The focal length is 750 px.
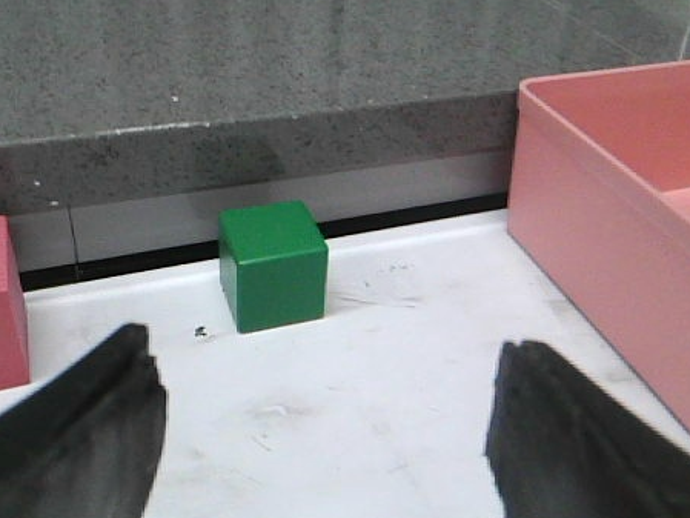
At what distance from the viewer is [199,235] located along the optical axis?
0.439 m

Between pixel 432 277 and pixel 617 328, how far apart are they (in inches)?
4.20

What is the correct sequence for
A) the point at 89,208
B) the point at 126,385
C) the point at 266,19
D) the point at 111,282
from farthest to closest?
the point at 266,19, the point at 111,282, the point at 89,208, the point at 126,385

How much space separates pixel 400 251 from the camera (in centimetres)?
47.0

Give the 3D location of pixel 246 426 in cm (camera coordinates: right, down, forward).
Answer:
(-4.6, 7.8, 35.7)

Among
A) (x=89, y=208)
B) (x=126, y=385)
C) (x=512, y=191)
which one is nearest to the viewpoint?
(x=126, y=385)

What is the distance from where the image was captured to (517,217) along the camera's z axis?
1.543 ft

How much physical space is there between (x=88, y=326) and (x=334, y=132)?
6.65 inches

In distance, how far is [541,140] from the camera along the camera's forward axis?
1.394ft

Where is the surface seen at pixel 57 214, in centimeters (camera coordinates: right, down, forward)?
(-15.1, -2.4, 39.7)

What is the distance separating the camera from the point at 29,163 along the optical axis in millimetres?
373

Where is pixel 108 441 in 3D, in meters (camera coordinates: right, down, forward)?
(-0.029, 0.022, 0.094)

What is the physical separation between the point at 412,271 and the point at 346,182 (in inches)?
2.63

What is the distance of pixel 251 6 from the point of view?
53.2cm

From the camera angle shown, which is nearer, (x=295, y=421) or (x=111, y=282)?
(x=295, y=421)

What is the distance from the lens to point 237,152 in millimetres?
410

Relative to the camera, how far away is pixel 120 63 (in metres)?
0.441

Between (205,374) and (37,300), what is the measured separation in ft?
0.358

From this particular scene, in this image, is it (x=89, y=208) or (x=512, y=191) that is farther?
(x=512, y=191)

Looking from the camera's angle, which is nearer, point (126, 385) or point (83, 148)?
point (126, 385)

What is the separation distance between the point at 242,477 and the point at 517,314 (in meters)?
0.182

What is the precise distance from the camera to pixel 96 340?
1.291 feet

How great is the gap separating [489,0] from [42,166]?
1.197 feet
